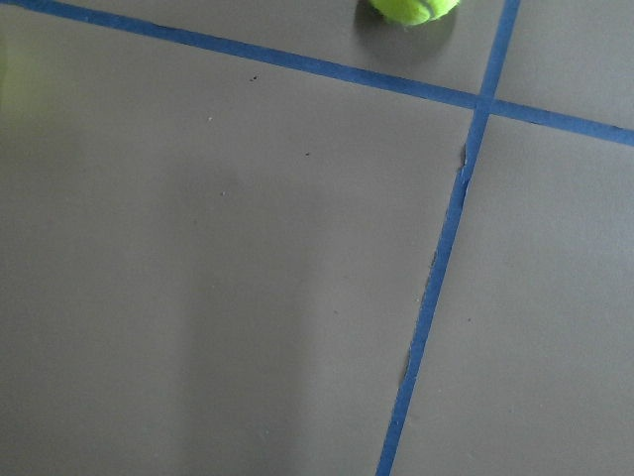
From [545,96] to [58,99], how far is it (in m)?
0.345

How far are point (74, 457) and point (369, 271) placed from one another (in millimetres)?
274

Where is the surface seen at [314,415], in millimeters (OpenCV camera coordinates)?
(-3, 133, 341)

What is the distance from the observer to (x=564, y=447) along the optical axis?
329 mm

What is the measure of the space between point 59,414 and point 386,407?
25.3 centimetres

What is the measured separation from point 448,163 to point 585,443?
0.737 feet

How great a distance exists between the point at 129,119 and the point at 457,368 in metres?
0.298

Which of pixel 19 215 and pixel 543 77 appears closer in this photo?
pixel 543 77

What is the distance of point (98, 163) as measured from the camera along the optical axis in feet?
1.106

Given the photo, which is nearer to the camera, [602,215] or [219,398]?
[602,215]

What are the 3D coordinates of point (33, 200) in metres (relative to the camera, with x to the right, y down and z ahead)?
(-0.214, -0.027, 0.344)

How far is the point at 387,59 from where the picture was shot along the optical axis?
12.41 inches

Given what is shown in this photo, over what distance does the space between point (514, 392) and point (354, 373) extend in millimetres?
115

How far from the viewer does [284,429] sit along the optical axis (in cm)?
34.4

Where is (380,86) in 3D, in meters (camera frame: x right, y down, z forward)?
(0.043, -0.104, 0.317)

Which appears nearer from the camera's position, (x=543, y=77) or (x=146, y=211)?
(x=543, y=77)

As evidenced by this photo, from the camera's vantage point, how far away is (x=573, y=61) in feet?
1.002

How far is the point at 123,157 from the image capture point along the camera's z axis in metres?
0.335

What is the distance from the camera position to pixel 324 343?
13.22 inches

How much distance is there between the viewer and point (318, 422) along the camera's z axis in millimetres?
341

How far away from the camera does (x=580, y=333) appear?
12.65 inches
